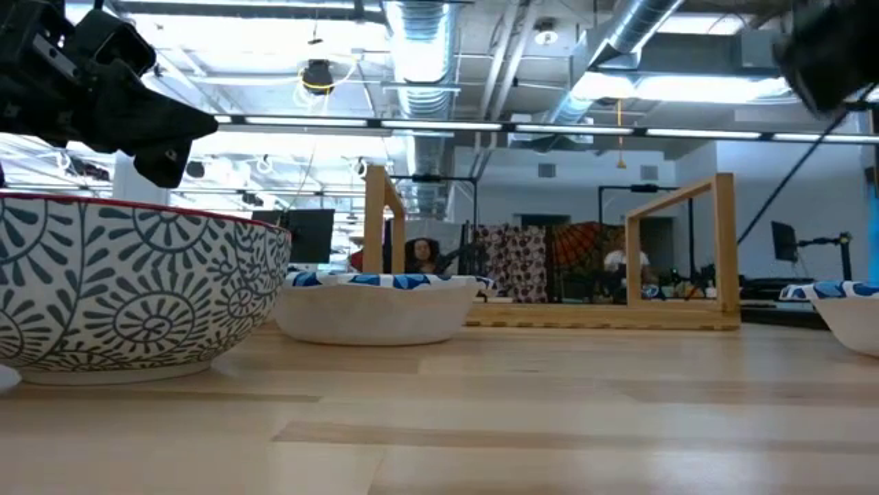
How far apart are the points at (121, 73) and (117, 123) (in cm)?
4.0
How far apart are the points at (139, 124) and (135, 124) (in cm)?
0.3
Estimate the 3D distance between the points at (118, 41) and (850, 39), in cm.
52.1
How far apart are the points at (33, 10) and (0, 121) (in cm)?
12.4
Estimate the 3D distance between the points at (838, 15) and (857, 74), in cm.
4.0
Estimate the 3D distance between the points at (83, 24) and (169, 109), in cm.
10.4
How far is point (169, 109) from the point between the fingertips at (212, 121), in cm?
3.2
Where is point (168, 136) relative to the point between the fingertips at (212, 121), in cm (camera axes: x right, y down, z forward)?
-3.6, 1.3, -0.1
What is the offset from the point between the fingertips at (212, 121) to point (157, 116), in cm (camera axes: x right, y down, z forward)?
-3.6, 0.0, -1.5
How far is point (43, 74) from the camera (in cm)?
31.4
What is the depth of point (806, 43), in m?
0.260
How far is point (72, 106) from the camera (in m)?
0.347
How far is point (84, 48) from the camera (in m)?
0.362
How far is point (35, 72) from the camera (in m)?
0.308
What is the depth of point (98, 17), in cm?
37.0
